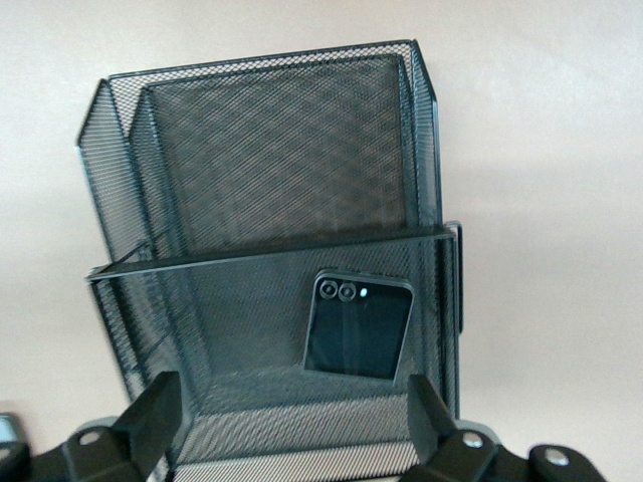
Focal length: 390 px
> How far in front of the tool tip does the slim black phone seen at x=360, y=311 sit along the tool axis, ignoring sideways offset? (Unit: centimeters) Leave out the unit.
11.6
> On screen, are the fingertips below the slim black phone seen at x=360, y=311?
yes
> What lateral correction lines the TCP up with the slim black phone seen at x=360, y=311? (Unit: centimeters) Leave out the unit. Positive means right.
3.8
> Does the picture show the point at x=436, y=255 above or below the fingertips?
above
